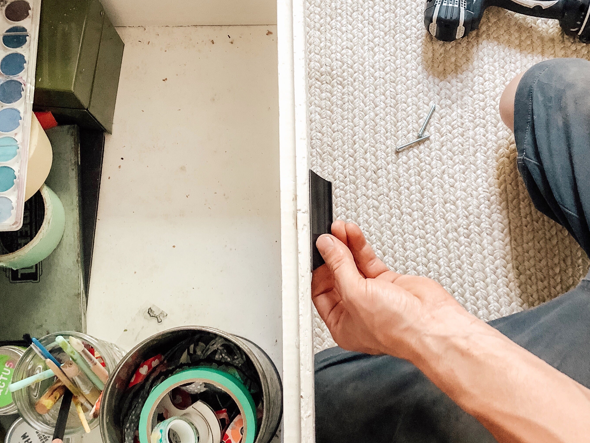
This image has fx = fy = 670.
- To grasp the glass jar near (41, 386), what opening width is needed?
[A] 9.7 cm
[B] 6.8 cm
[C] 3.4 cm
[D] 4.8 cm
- [A] 9.7 cm
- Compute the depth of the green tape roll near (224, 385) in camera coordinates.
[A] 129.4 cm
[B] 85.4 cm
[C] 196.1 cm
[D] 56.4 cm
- [D] 56.4 cm
